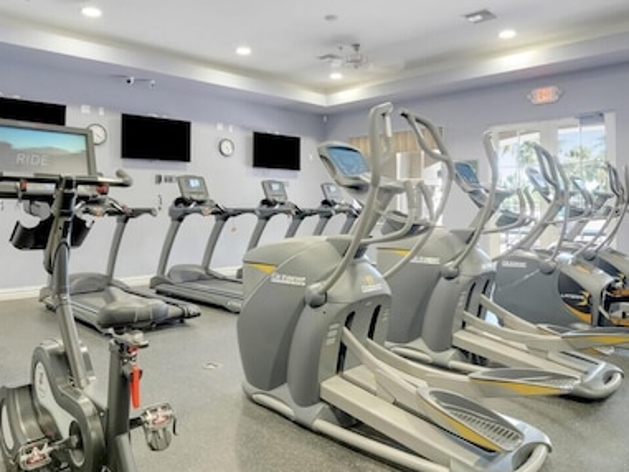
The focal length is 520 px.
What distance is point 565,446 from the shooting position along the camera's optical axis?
2.63 meters

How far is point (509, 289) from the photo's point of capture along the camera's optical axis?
190 inches

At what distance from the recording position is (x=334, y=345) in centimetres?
278

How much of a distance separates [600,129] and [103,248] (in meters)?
7.14

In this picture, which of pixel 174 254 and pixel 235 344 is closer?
pixel 235 344

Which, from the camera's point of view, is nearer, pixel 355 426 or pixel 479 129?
pixel 355 426

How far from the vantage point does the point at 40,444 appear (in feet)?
6.14

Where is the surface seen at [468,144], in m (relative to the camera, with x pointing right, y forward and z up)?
(2.48, 8.36, 1.49)

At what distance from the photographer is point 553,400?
3.25 meters

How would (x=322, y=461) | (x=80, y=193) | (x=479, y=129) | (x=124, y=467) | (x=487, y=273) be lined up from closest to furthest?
(x=124, y=467)
(x=80, y=193)
(x=322, y=461)
(x=487, y=273)
(x=479, y=129)

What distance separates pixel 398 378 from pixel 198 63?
6.66 metres

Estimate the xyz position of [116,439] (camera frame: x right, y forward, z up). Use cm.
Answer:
(-61, 166, -63)

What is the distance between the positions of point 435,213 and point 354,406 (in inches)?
50.1

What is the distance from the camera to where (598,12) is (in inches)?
232

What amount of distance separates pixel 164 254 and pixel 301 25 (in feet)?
11.0

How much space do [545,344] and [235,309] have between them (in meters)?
3.31

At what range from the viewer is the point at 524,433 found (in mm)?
2432

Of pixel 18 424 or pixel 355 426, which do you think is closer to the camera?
pixel 18 424

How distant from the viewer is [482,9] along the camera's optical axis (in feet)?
19.0

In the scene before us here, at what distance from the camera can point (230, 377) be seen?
12.1 ft

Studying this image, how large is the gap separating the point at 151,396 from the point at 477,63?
252 inches

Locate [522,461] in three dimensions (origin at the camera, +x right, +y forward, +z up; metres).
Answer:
(0.92, 2.36, -0.99)

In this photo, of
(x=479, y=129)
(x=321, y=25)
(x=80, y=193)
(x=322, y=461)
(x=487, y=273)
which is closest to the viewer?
(x=80, y=193)
